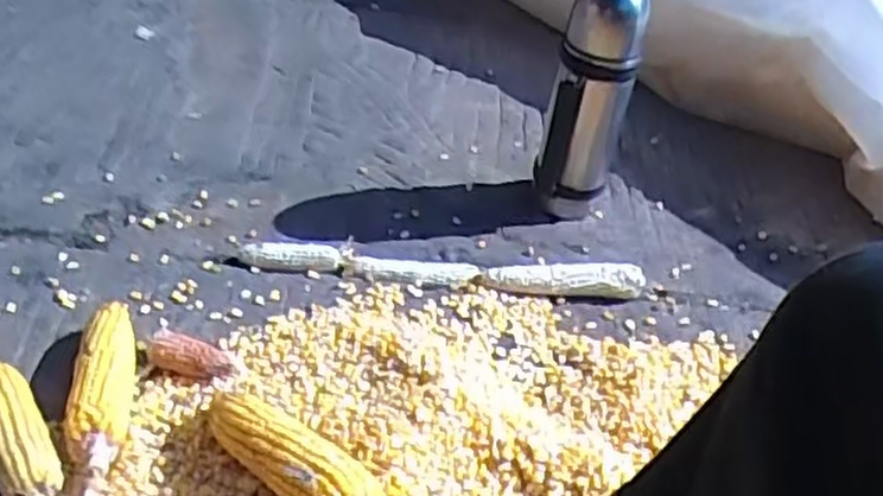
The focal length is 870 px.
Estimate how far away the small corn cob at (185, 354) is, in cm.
87.8
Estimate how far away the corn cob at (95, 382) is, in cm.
82.7
